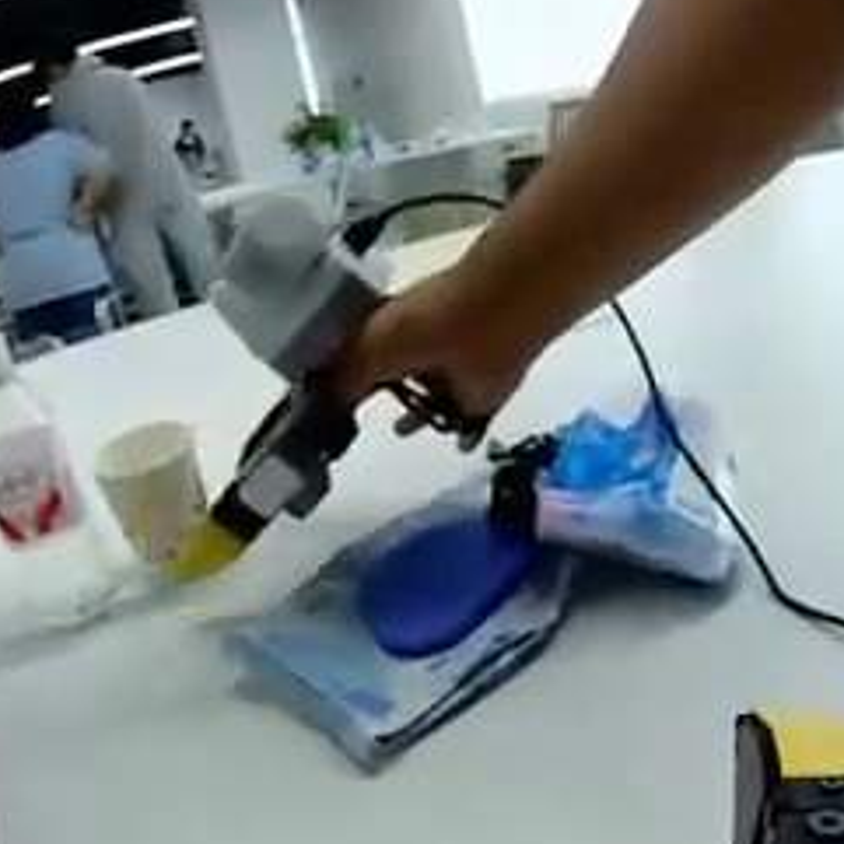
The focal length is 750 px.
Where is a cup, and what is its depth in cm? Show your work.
Pixel: (159, 516)
Edges: (114, 514), (199, 472)
Size in the image = √((199 − 114)² + (514 − 472)²) = 95 px
Real size ≈ 5.6 cm
Distance = focal length × real size ÷ size in the image = 750 × 5.6 ÷ 95 = 44.2 cm
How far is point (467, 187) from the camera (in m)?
3.42
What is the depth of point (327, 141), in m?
3.64
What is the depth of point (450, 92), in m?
4.70
